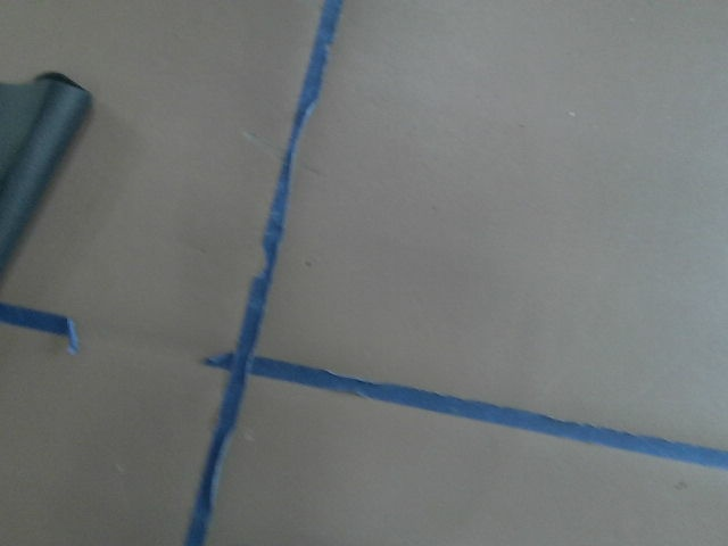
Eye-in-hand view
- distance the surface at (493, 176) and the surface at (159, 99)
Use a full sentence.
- The real-world distance between the surface at (493, 176) and the surface at (159, 99) is approximately 18.4 centimetres.
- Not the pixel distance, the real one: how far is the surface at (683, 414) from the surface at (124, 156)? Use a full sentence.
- The vector from the surface at (683, 414) to the surface at (124, 156) has a length of 33.1 centimetres.
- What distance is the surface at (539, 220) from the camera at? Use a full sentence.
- The surface at (539, 220) lies at roughly 28.9 centimetres from the camera.
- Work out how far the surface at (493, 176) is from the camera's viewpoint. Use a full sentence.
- Looking through the camera, the surface at (493, 176) is about 28.9 centimetres away.
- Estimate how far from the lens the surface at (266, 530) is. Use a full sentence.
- From the viewpoint of this photo, the surface at (266, 530) is 26.9 centimetres away.
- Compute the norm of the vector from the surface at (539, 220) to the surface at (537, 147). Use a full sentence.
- Measured point to point, the surface at (539, 220) and the surface at (537, 147) are 4.1 centimetres apart.
